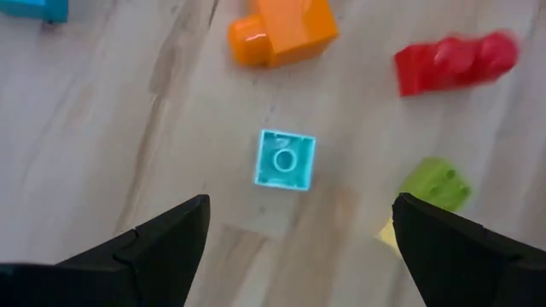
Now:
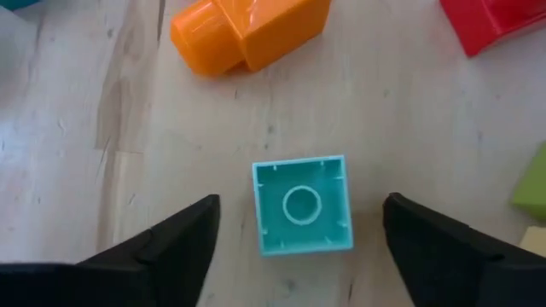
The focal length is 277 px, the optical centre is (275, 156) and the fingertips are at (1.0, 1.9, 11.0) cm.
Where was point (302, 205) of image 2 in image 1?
[284, 160]
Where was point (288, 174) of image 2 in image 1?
[281, 140]
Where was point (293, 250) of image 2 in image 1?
[273, 184]
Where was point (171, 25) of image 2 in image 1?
[230, 24]
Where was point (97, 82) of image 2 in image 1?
[159, 41]
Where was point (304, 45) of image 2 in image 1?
[305, 61]
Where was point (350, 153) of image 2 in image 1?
[318, 137]
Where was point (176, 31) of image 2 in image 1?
[234, 30]
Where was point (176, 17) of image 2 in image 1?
[236, 22]
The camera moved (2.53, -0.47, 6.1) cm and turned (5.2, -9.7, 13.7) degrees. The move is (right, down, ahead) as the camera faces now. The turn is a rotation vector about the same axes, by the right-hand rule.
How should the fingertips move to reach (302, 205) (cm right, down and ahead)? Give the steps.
Match in image 1: (284, 160)
Lens distortion: small
Without the rotation = (284, 160) rotated by (-5.2, 9.7, -13.7) degrees = (335, 177)
Disparity in x = 335 - 302 = 33 px
Pixels from centre = 335 - 275 = 60 px
Depth = (focal length · move right - pixels from centre · move ahead) / disparity = (277 · 2.53 - 60 · 6.1) / 33 = (700.81 - 366) / 33 = 334.81 / 33 = 10.1 cm
Right of the camera = (x - centre x) · depth / focal length = (302 - 275) · 10.1 / 277 = 1.0 cm
Down from the camera = (y - centre y) · depth / focal length = (205 - 156) · 10.1 / 277 = 1.8 cm
From the fingertips = (right, down, depth) - fingertips = (1.0, 1.8, 10.1) - (1.0, 1.9, 11.0) = (0.0, -0.1, -0.9) cm
Between the fingers? yes
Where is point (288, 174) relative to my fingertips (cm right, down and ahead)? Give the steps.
Match in image 1: (281, 140)
Lens distortion: small
Without the rotation = (281, 140) rotated by (-5.2, 9.7, -13.7) degrees = (327, 158)
Disparity in x = 327 - 288 = 39 px
Pixels from centre = 327 - 275 = 52 px
Depth = (focal length · move right - pixels from centre · move ahead) / disparity = (277 · 2.53 - 52 · 6.1) / 39 = (700.81 - 317.2) / 39 = 383.61 / 39 = 9.8 cm
Right of the camera = (x - centre x) · depth / focal length = (288 - 275) · 9.8 / 277 = 0.5 cm
Down from the camera = (y - centre y) · depth / focal length = (174 - 156) · 9.8 / 277 = 0.6 cm
From the fingertips = (right, down, depth) - fingertips = (0.5, 0.6, 9.8) - (1.0, 1.9, 11.0) = (-0.5, -1.3, -1.2) cm
Between the fingers? maybe
